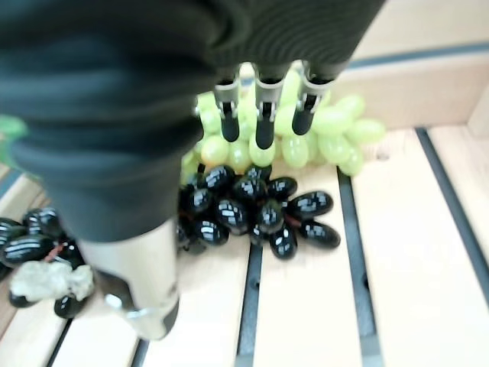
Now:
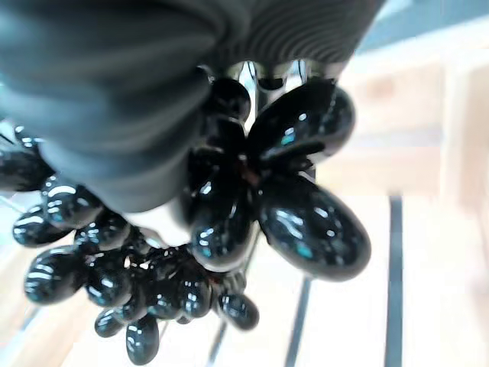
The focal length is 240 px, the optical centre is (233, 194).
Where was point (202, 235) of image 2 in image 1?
moved
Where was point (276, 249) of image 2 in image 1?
moved
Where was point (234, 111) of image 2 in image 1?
moved
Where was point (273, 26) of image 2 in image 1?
on the gripper
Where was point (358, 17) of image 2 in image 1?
on the gripper
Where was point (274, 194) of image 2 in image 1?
moved
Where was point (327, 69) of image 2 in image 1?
on the gripper
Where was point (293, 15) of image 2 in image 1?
on the gripper
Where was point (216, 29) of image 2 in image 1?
on the gripper
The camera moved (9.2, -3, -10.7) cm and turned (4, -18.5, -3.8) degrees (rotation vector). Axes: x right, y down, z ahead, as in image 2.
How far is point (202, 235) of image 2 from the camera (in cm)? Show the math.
Same point in image 1: it moved, so can't triangulate
Depth by eye: about 7.9 cm
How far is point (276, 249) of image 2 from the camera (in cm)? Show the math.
Same point in image 1: it moved, so can't triangulate
Depth by eye: about 7.9 cm
